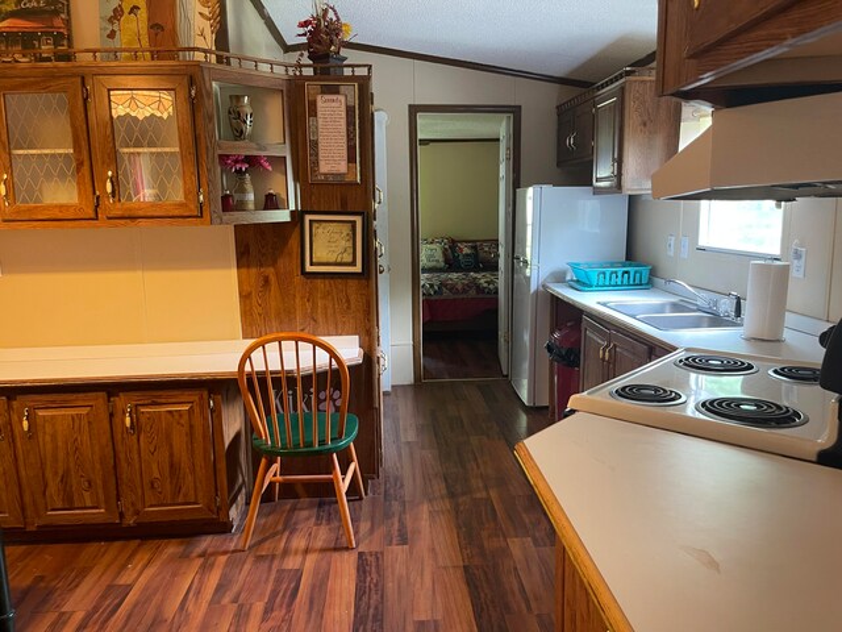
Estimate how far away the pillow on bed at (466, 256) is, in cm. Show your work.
Edges: (465, 241), (465, 270)
Real size ≈ 33.8 cm
Size in pixels = 270 - 241 = 29 px
Focal length ≈ 620 px
Depth = focal length × real size / size in pixels = 620 × 33.8 / 29 = 722.6 cm
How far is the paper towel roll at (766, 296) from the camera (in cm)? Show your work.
Edges: (769, 260), (761, 341)
Real size ≈ 30.6 cm
Size in pixels = √((769 - 761)² + (341 - 260)²) = 81 px
Depth = focal length × real size / size in pixels = 620 × 30.6 / 81 = 234.2 cm
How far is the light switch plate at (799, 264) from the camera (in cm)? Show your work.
Edges: (798, 246), (797, 278)
Real size ≈ 13.3 cm
Size in pixels = √((798 - 797)² + (278 - 246)²) = 32 px
Depth = focal length × real size / size in pixels = 620 × 13.3 / 32 = 257.7 cm
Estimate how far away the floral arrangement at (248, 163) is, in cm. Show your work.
Edges: (220, 164), (270, 164)
Real size ≈ 22.2 cm
Size in pixels = 270 - 220 = 50 px
Depth = focal length × real size / size in pixels = 620 × 22.2 / 50 = 275.3 cm
